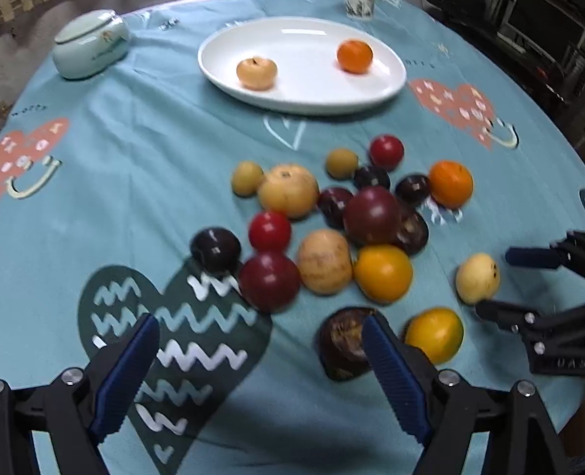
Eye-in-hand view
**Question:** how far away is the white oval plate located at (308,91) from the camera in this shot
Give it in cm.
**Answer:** Looks like 30.6 centimetres.

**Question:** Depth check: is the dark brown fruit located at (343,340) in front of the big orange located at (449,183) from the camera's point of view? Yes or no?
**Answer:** yes

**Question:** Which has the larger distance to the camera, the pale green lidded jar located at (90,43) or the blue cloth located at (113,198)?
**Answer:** the pale green lidded jar

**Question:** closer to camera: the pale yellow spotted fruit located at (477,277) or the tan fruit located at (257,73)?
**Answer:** The pale yellow spotted fruit is the nearer one.

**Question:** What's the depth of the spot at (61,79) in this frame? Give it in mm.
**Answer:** That's 325 millimetres.

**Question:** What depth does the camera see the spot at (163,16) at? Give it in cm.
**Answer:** The spot at (163,16) sits about 43.6 centimetres away.

